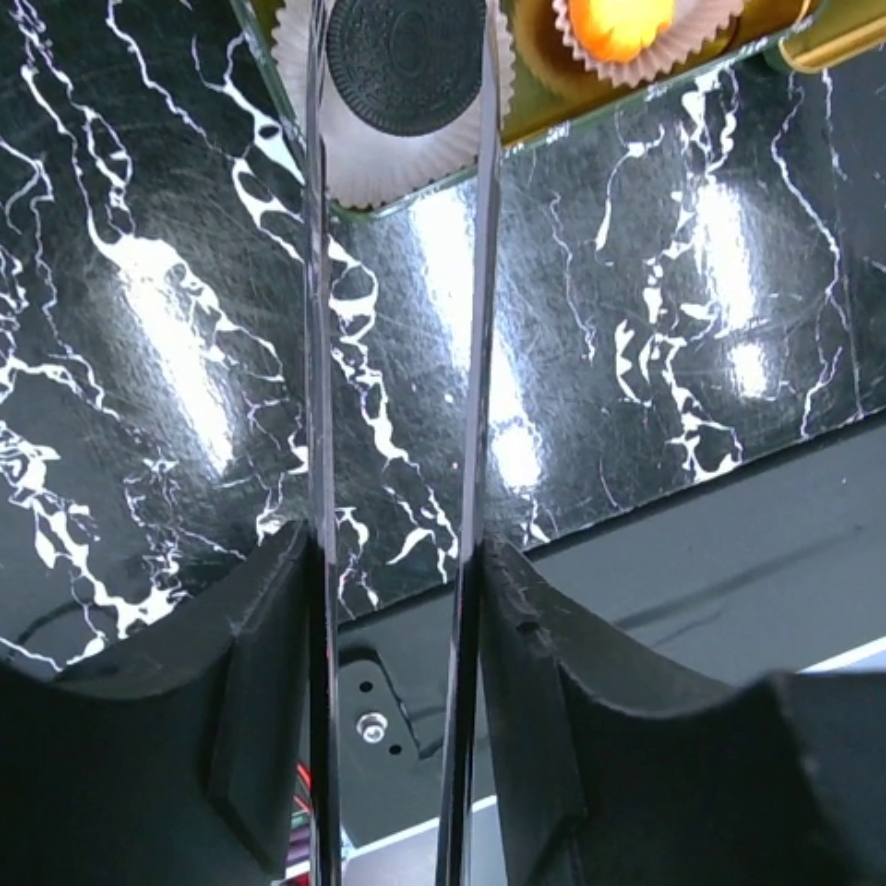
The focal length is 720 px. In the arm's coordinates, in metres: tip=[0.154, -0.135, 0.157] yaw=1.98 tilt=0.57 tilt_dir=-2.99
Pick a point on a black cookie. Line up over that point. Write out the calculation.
Black cookie: at (401, 56)
Going straight down, the gripper lands at: (342, 383)
Gap right in the image ~ 0.005 m
Gap up in the image ~ 0.097 m
Image right, in the arm's axes = (cos(yaw), sin(yaw)) = (cos(1.98), sin(1.98)) = (-0.398, 0.917)
Image up, in the arm's axes = (-sin(yaw), cos(yaw)) = (-0.917, -0.398)
Move = gap right * image right + gap up * image up = 0.005 * (-0.398, 0.917) + 0.097 * (-0.917, -0.398) = (-0.091, -0.034) m
New position = tip + move = (0.154, -0.135) + (-0.091, -0.034) = (0.063, -0.169) m
Length of the move = sqrt((-0.091)**2 + (-0.034)**2) = 0.097 m
Lined up already (within 0.02 m)? 0.097 >= 0.02, so no
